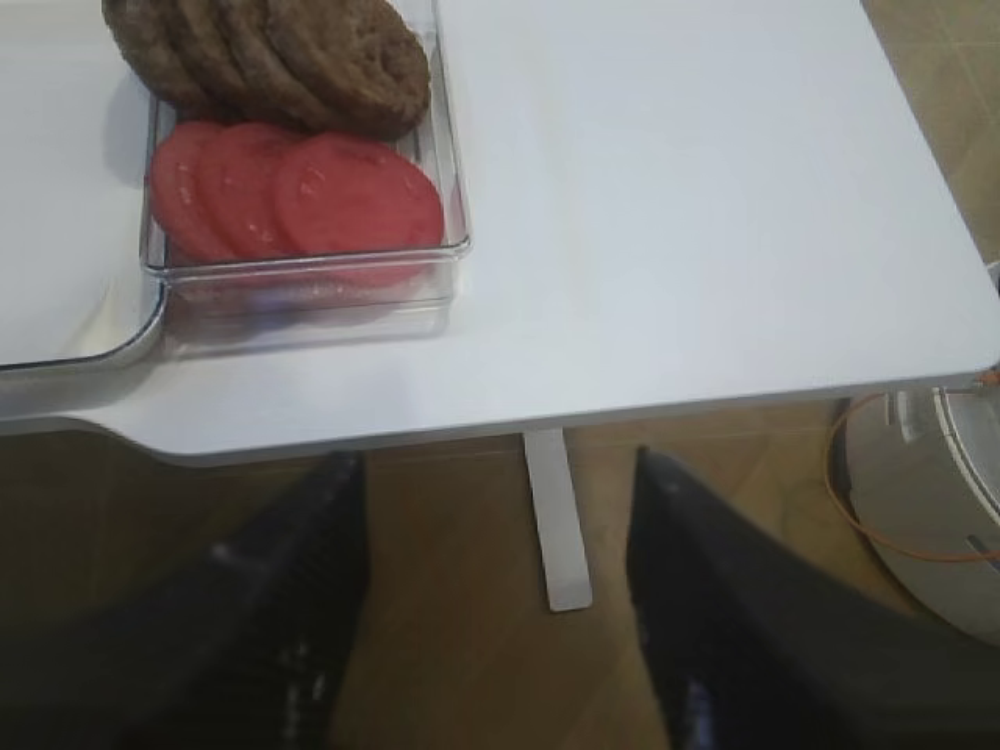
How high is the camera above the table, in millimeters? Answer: Around 319mm
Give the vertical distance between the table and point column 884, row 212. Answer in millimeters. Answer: Around 0mm
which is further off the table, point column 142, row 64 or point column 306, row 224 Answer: Point column 142, row 64
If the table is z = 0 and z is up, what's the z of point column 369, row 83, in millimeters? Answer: Around 43mm
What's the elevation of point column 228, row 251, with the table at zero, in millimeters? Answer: Around 45mm
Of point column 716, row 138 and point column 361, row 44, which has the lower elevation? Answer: Point column 716, row 138
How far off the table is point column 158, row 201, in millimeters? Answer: Around 57mm
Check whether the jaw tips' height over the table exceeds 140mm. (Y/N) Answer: Y
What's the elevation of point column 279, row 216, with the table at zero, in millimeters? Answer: Around 44mm
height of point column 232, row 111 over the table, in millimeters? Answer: Around 38mm
